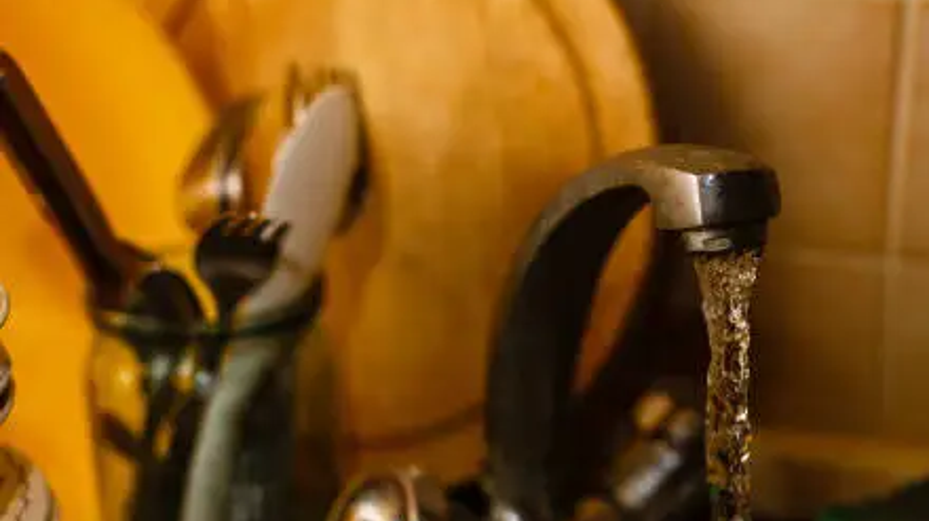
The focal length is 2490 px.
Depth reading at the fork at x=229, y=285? 90.8 cm
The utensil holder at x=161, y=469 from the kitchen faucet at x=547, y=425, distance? 14.7 cm
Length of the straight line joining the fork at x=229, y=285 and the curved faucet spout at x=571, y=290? 12.5 cm
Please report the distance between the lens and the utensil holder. 93.7 cm
